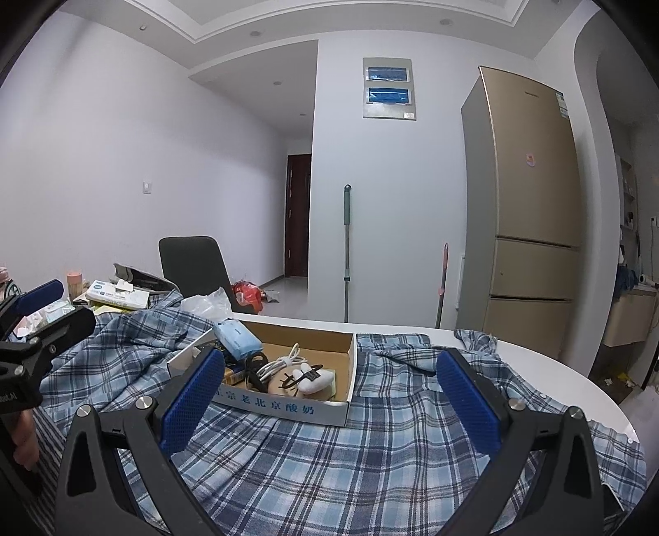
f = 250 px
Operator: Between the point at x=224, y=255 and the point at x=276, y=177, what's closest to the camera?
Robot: I'd say the point at x=224, y=255.
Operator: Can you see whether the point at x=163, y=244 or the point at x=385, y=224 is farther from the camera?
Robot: The point at x=385, y=224 is deeper.
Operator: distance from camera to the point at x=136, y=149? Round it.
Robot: About 1.3 metres.
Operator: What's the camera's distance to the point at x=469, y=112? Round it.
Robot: Close to 1.0 metres.
